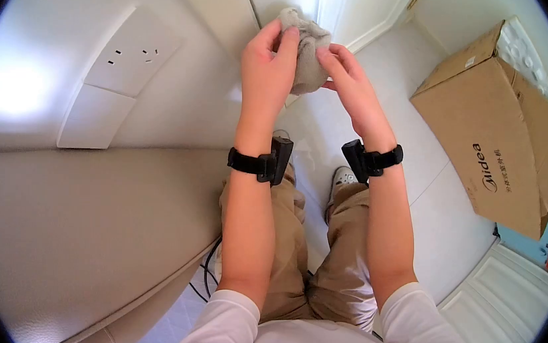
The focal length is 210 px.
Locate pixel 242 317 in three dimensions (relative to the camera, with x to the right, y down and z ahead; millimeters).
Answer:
(-42, 202, 228)

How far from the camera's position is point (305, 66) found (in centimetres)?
24.0

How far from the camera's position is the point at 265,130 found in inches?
9.46

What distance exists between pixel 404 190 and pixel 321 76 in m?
0.209

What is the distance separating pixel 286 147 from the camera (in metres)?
0.308

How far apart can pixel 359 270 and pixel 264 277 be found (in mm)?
189

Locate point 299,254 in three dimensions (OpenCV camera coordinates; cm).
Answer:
(5.7, 18.0, 41.8)

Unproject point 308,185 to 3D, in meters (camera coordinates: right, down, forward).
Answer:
(0.168, 0.069, 0.982)

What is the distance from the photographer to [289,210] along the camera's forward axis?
35.5 centimetres

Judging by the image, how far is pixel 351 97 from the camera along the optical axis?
0.786 feet

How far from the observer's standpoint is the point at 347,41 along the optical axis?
1.895ft

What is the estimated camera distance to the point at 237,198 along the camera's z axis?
10.59 inches

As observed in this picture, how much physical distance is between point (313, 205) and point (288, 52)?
28.80 inches

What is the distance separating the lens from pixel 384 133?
0.793 ft

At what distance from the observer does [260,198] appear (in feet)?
0.904
